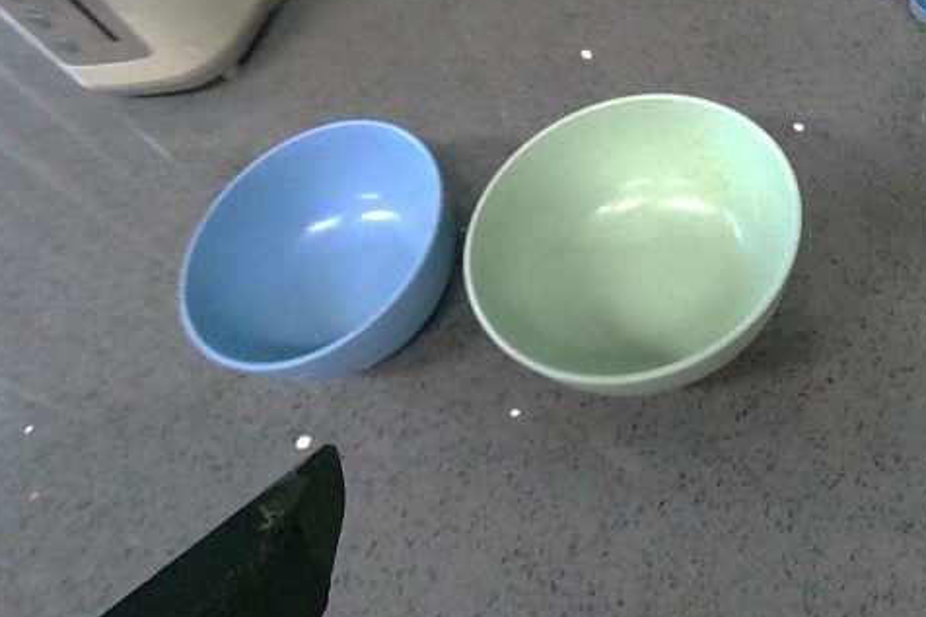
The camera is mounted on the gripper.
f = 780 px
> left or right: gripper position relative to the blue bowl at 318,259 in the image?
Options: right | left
right
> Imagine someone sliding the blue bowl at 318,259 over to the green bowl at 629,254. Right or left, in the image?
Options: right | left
right
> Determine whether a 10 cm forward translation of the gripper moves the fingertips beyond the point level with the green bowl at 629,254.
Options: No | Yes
No
